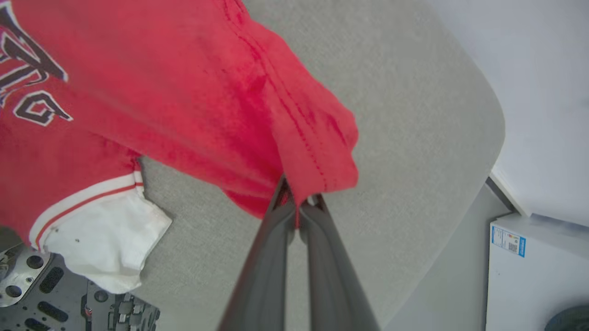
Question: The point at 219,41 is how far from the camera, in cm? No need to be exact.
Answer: The point at 219,41 sits about 19 cm away.

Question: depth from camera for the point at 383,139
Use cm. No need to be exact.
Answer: 28 cm or so.

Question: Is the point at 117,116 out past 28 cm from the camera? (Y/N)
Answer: N

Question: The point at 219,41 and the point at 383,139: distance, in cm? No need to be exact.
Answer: I get 21 cm.

